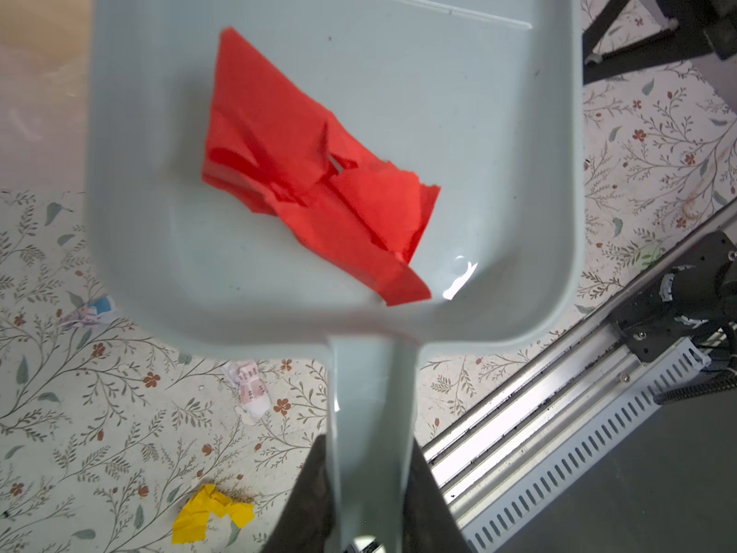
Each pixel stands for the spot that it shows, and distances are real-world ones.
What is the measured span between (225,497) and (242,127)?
15.93 inches

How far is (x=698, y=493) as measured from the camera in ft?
1.268

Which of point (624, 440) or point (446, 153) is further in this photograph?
point (624, 440)

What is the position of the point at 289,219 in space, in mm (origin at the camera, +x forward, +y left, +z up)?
(87, 22, 15)

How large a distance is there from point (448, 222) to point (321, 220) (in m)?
0.041

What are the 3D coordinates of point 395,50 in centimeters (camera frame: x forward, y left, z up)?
(9.7, -0.8, 6.6)

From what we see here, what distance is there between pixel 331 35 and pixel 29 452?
1.780 ft

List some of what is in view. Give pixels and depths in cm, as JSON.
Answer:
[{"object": "dustpan", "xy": [499, 143], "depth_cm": 10.2}]

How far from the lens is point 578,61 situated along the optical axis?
9.5 centimetres

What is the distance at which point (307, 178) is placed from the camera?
0.289 feet

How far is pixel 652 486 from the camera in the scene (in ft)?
1.262

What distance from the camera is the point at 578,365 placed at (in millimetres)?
403

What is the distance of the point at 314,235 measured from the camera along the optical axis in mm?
89

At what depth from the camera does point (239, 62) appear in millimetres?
86

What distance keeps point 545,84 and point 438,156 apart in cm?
3.9

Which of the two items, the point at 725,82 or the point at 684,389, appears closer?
the point at 684,389

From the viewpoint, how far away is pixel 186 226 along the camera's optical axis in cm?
8.7

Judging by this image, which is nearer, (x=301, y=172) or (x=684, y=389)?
(x=301, y=172)
